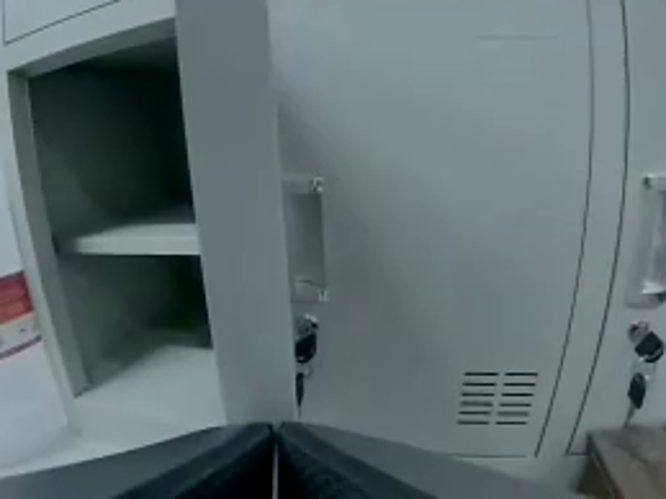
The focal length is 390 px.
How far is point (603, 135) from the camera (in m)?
0.24
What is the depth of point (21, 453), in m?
0.42
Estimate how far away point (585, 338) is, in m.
0.27
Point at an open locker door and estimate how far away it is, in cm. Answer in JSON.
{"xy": [222, 83], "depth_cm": 9.6}
